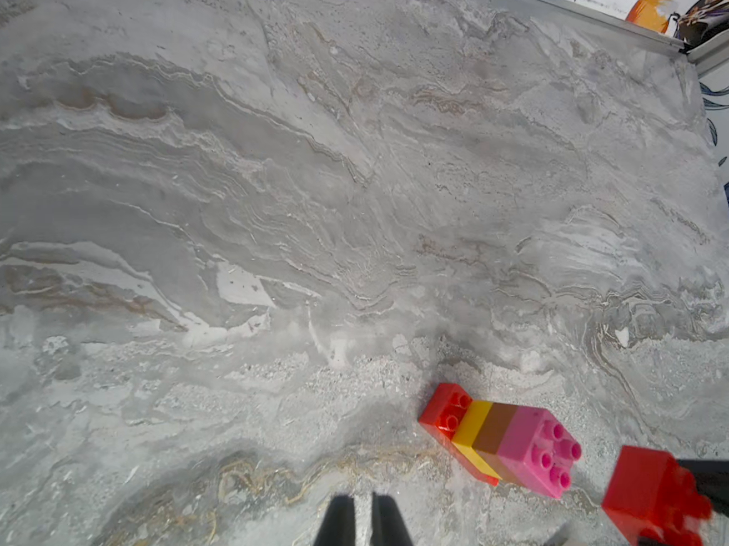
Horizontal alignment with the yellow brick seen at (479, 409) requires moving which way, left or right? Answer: Confirmed: right.
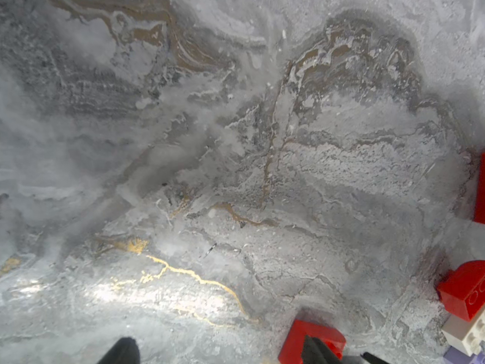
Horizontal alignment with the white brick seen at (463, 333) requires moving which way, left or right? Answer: Confirmed: right.
